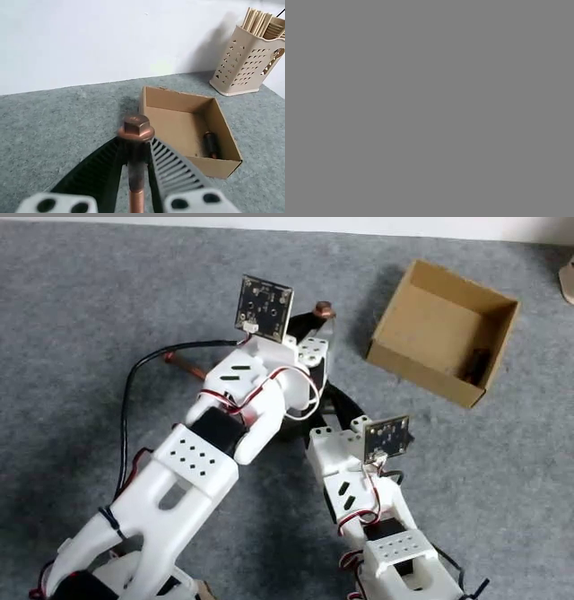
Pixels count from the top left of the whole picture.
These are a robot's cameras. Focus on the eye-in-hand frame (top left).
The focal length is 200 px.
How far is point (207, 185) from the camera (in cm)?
7.8
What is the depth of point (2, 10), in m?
0.289
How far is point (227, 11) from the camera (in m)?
0.485
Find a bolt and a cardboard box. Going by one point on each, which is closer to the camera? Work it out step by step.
Bolt: at (136, 127), depth ≈ 10.9 cm
Cardboard box: at (176, 99), depth ≈ 41.0 cm
Compare the depths: 10.9 < 41.0
Closer: bolt
